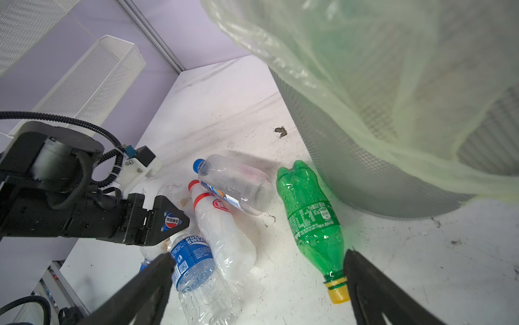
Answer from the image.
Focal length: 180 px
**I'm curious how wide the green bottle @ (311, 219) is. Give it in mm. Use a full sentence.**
From the image, the width of the green bottle @ (311, 219) is estimated at 56 mm.

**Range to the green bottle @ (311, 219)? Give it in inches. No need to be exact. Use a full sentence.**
The camera is separated from the green bottle @ (311, 219) by 9 in.

